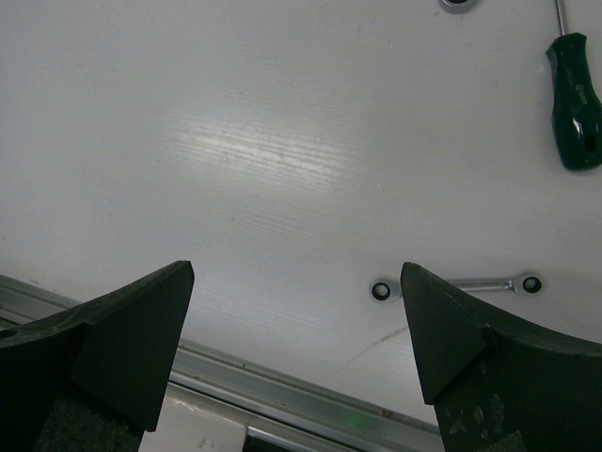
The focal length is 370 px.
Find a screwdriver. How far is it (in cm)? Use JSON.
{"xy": [578, 108], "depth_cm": 25.6}
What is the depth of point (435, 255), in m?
0.314
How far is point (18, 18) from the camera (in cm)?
40.7
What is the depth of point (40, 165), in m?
0.416
